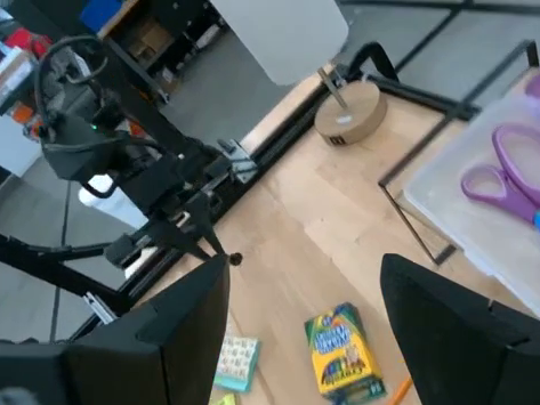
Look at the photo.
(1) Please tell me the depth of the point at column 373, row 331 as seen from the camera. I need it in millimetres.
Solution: Roughly 475 mm.
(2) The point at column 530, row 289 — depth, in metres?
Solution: Roughly 0.263 m.
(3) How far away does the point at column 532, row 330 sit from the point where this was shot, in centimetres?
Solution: Roughly 6.2 cm.
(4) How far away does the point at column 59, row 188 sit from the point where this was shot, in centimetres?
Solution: Roughly 471.3 cm.
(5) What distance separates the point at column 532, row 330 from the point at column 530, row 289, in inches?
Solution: Roughly 9.8 in.
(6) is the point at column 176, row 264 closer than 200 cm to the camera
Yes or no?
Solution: Yes.
